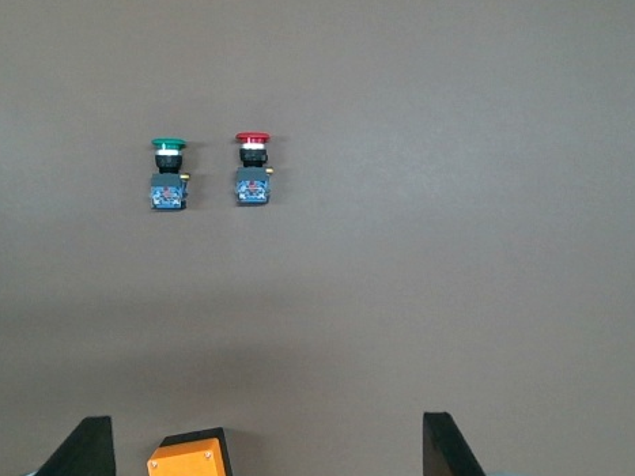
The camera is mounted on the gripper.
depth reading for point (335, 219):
606 mm.
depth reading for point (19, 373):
617 mm.
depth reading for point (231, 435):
620 mm.
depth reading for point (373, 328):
612 mm.
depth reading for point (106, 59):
598 mm.
